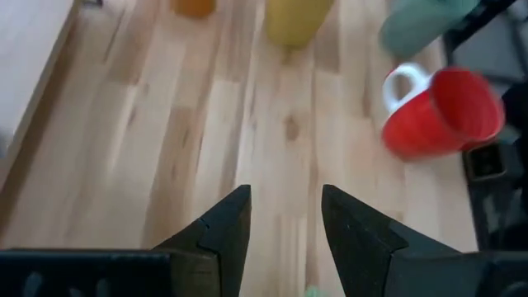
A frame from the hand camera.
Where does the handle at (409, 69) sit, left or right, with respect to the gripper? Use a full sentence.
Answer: Horizontally, the handle at (409, 69) is offset from the gripper to the right.
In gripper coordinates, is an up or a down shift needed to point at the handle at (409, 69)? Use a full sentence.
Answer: In gripper coordinates, the vertical direction toward the handle at (409, 69) is up.
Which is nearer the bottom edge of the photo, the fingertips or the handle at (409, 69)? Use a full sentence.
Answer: The fingertips are nearer the bottom of the photo than the handle at (409, 69).
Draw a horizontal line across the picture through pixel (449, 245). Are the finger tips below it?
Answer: No.
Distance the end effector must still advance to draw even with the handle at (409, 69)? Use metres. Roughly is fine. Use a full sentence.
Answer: Along where the gripper points, the separation between its tips and the handle at (409, 69) is 0.22 metres.
